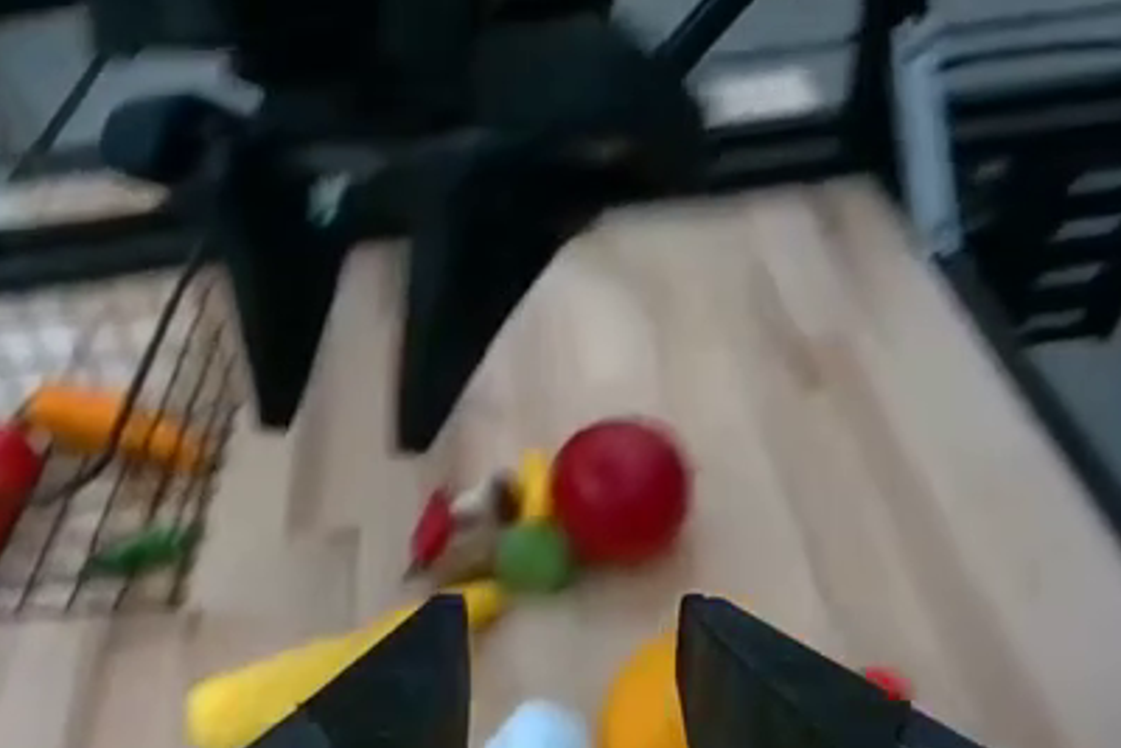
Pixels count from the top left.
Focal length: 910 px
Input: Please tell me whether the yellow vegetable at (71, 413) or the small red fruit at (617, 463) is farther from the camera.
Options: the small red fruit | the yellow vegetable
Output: the yellow vegetable
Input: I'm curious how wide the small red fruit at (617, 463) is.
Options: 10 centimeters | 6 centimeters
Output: 6 centimeters
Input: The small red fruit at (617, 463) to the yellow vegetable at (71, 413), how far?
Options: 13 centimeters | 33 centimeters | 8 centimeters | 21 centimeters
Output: 33 centimeters
